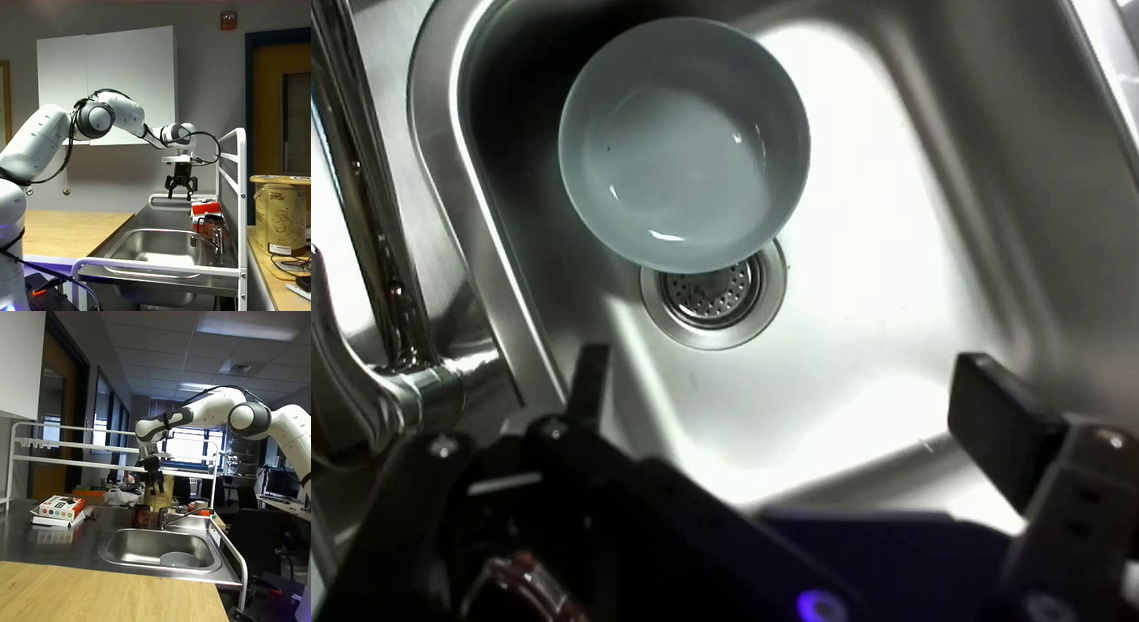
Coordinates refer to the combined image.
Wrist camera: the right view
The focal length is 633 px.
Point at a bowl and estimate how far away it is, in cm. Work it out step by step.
Position in the image: (684, 143)
Endpoints: (558, 145), (809, 145)
Apparent size = 809 - 558 = 251 px
Physical size ≈ 18.0 cm
Depth = focal length · physical size / apparent size = 633 · 18.0 / 251 = 45.4 cm
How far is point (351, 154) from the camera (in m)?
0.28
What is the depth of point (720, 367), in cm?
50.6
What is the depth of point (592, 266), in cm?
50.5
